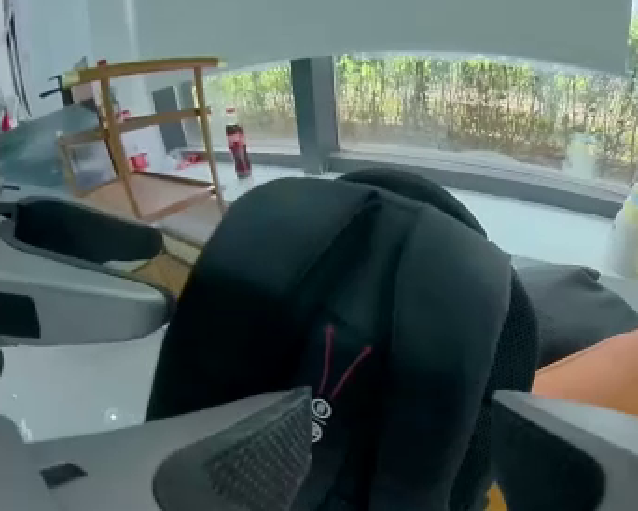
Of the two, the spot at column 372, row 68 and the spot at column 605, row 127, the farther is the spot at column 372, row 68.
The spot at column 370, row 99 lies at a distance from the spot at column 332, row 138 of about 197 mm.
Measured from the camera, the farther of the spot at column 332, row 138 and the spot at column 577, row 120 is the spot at column 332, row 138.
